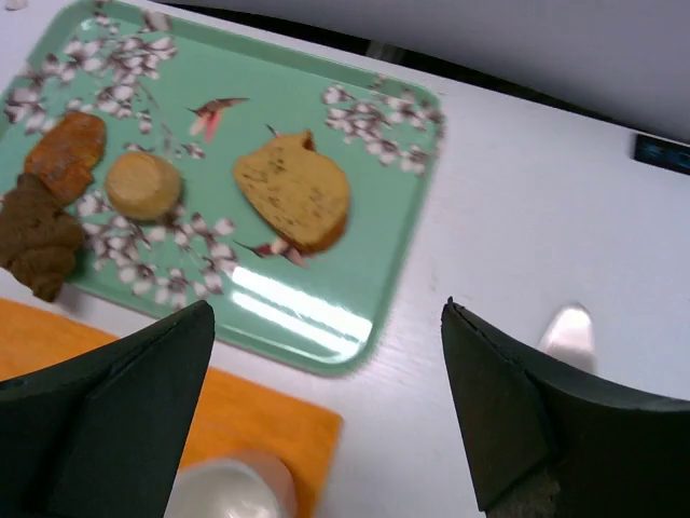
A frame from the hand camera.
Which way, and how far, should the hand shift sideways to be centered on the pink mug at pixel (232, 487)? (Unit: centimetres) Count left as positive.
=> 6
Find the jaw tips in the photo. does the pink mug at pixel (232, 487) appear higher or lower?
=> lower
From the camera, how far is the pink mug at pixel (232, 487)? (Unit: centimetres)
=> 25
